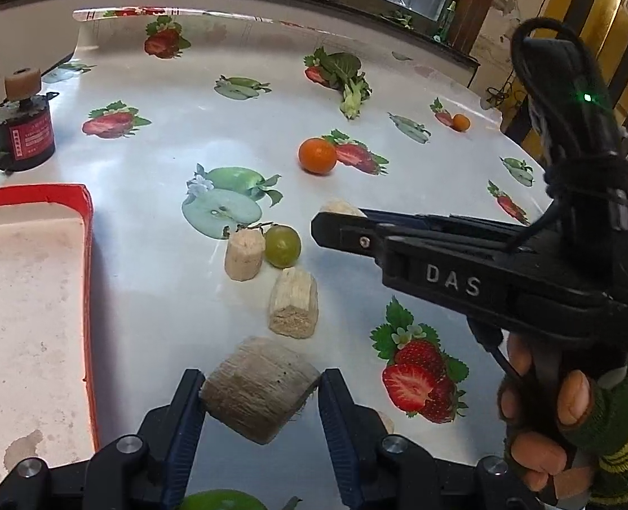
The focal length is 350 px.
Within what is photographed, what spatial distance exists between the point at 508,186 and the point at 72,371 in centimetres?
62.5

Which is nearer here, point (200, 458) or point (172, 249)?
point (200, 458)

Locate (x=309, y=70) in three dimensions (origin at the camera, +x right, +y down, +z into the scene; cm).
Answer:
(0.3, -31.9, 54.1)

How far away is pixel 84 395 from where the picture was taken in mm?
136

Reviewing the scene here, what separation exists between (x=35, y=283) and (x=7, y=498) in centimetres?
16.4

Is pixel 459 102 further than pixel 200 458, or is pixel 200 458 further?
pixel 459 102

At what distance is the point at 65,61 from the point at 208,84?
0.882 feet

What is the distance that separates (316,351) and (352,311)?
43mm

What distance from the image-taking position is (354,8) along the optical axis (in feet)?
3.405

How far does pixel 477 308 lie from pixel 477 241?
27mm

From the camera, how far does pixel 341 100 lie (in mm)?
510

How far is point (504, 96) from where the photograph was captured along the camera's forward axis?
4.291 ft

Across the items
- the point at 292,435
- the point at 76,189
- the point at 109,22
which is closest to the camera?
the point at 292,435

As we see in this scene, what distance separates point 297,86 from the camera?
500 mm

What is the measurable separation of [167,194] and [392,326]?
0.196 metres

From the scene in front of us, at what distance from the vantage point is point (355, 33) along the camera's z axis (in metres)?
1.136

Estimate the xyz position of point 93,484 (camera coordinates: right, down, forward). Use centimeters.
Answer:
(-4.6, 4.9, 5.1)

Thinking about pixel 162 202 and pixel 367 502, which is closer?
pixel 367 502

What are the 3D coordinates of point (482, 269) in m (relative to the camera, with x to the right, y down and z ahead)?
(0.055, 0.004, 0.104)

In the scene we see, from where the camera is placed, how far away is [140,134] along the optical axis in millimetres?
302

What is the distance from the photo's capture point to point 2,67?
837 millimetres

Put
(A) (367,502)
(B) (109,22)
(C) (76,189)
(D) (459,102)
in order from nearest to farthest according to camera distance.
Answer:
(A) (367,502) < (C) (76,189) < (B) (109,22) < (D) (459,102)

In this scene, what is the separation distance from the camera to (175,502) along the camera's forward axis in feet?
0.207
